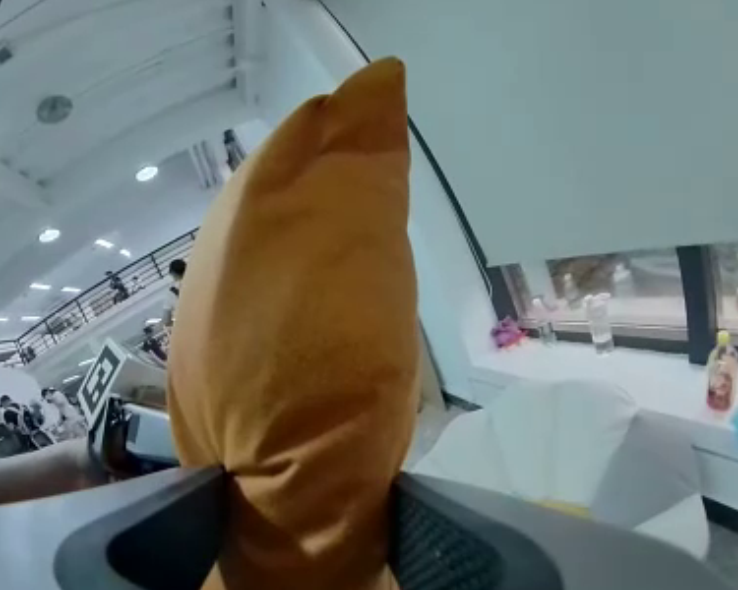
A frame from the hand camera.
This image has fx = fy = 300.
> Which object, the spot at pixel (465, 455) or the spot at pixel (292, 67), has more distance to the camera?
the spot at pixel (292, 67)
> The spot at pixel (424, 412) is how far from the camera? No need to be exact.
approximately 2.0 m
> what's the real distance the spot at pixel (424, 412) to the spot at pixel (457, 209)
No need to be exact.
approximately 1.3 m
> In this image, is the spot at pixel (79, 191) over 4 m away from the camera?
no
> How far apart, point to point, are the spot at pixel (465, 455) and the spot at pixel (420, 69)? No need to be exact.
approximately 1.5 m
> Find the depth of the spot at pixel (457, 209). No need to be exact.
approximately 1.5 m
